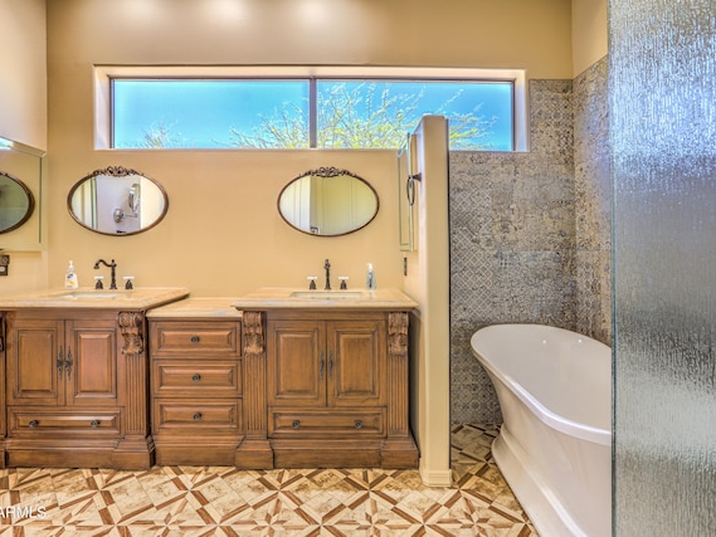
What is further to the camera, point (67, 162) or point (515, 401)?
point (67, 162)

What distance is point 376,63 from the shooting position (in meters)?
2.68

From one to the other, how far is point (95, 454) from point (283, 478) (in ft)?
3.62

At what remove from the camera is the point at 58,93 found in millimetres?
2666

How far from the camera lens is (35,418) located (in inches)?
82.6

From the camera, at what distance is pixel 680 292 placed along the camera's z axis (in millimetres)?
568

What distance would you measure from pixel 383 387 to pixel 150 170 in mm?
2281

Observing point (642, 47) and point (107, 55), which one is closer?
point (642, 47)

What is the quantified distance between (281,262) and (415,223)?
1096 millimetres

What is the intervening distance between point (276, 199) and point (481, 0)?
83.3 inches

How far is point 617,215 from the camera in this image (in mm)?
698

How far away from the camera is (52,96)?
105 inches

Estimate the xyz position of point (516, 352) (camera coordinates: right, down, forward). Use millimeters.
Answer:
(1100, 585, 2516)

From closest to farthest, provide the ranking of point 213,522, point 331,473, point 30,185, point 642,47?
point 642,47 < point 213,522 < point 331,473 < point 30,185

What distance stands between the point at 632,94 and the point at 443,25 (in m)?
2.51

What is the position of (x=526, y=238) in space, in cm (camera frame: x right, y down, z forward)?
(125, -22, 269)

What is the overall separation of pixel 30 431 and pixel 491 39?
3952 millimetres

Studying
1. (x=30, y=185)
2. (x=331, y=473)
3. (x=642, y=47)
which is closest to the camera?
(x=642, y=47)

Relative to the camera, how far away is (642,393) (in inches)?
25.1

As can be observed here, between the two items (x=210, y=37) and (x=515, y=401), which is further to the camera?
(x=210, y=37)

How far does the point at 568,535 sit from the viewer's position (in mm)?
1486

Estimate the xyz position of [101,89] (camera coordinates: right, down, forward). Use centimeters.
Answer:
(-194, -135, 275)

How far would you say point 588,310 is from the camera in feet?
8.33
